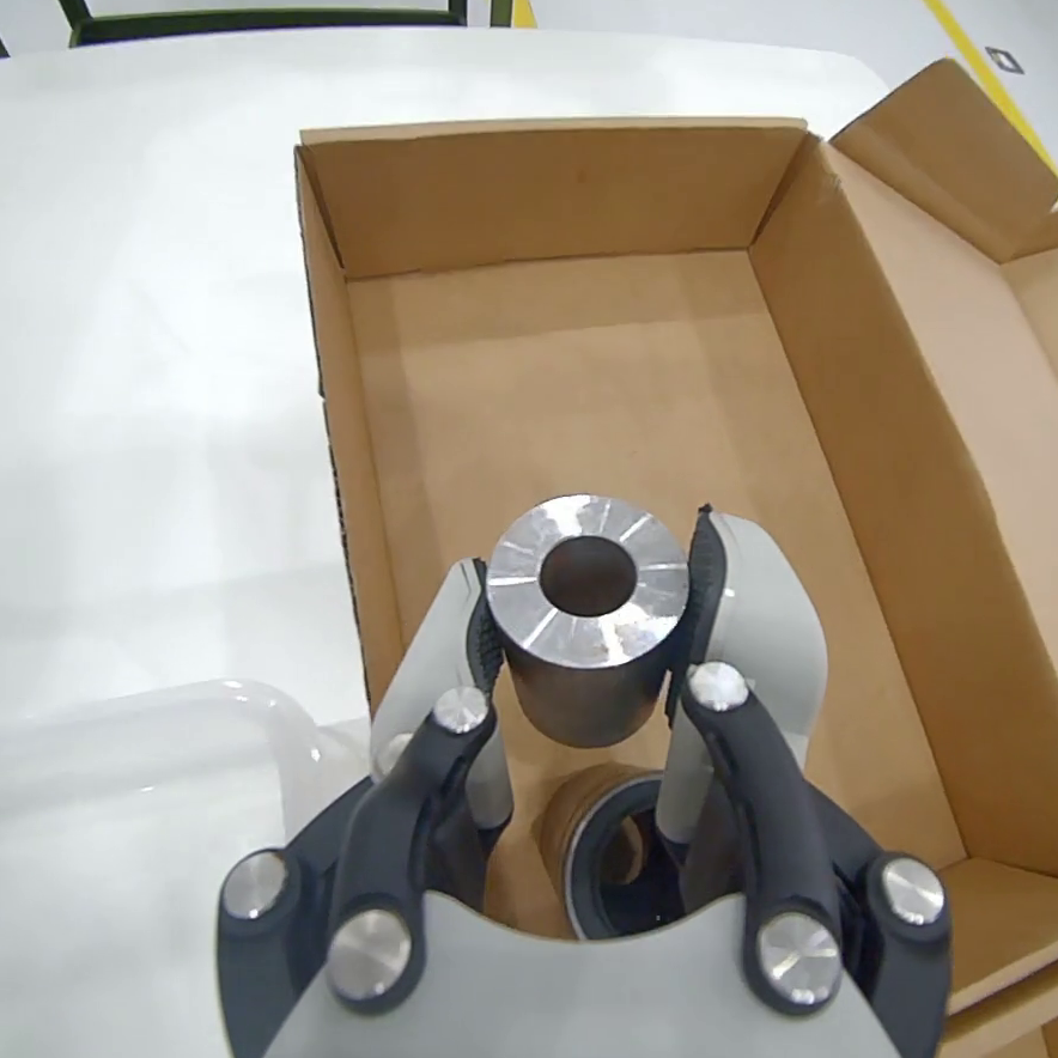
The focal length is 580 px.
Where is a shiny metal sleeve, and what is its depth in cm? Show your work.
Position in the image: (578, 547)
Opposite edges: (486, 591), (671, 644)
Span in pixels = sqrt((671 - 486)^2 + (644 - 591)^2) = 192 px
True span: about 3.6 cm
Distance = focal length * true span / span in pixels = 580 * 3.6 / 192 = 10.9 cm
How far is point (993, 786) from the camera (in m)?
0.209
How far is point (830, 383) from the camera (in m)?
0.257
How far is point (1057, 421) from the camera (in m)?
0.301
